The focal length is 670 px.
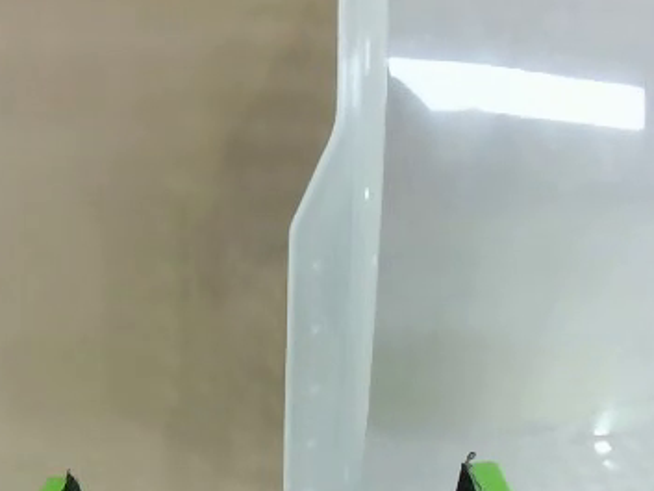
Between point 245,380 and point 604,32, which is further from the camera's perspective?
point 245,380

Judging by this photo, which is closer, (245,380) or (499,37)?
(499,37)

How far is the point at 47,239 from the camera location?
0.165 meters

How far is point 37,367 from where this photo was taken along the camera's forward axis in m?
0.176

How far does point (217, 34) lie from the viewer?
0.498 ft

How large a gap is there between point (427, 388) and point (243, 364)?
5.2 centimetres

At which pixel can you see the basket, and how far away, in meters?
(319,295), 0.096 meters

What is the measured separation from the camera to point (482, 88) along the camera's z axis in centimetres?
15.9

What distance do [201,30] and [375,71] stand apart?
0.137ft

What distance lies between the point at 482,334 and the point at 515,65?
72mm

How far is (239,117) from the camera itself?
0.519 ft

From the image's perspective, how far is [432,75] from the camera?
0.158 m

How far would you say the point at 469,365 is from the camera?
0.183 meters

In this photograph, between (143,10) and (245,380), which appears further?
(245,380)

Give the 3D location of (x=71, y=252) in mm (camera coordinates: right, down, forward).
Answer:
(-66, 2, 166)

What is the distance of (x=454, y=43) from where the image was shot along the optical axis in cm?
15.6

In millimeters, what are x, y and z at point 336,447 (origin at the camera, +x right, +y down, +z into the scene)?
(2, 32, 104)

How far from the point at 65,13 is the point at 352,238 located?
0.101 meters
